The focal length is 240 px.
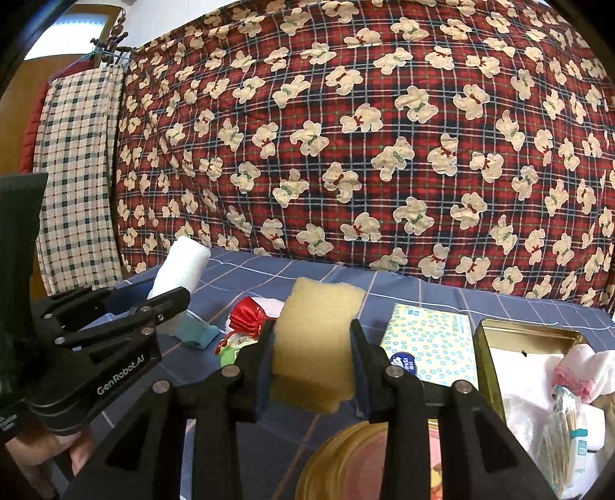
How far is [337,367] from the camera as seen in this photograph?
0.094 meters

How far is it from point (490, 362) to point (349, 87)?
1.486 feet

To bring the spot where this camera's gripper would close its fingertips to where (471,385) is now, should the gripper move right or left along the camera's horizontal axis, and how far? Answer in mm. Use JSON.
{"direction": "right", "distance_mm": 55}

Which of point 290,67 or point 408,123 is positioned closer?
point 408,123

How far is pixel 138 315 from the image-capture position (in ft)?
0.356

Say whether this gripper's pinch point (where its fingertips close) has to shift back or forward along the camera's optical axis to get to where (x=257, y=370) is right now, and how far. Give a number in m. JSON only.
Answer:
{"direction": "back", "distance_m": 0.054}

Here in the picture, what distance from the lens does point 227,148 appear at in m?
0.457

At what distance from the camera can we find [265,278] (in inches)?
16.91

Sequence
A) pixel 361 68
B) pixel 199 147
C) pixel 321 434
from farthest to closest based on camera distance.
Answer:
1. pixel 199 147
2. pixel 361 68
3. pixel 321 434

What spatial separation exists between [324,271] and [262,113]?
34.9 cm

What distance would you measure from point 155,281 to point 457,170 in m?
0.454

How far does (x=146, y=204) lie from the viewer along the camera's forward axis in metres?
0.651

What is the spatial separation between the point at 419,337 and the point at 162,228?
0.749 meters

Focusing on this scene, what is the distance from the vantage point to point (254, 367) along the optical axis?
0.077 meters

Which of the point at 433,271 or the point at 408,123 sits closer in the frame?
the point at 408,123

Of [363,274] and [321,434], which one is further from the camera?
[363,274]

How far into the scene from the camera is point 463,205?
35.2cm

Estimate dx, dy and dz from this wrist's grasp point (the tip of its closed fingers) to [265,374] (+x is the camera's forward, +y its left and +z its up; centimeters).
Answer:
(-4.6, 1.8, -0.6)

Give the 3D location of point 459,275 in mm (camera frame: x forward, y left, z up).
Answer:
(407, -301, -21)

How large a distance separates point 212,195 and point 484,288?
0.654 m

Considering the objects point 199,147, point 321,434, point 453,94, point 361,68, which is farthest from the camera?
point 199,147

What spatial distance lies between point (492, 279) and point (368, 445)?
0.452 m

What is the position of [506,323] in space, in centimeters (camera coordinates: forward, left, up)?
(20.4, -23.5, -7.0)

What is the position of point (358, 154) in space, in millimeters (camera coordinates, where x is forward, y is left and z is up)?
(377, -84, 193)

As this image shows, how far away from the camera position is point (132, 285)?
0.472 ft

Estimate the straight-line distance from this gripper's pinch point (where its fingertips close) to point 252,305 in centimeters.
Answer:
10.2

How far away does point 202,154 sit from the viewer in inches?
18.95
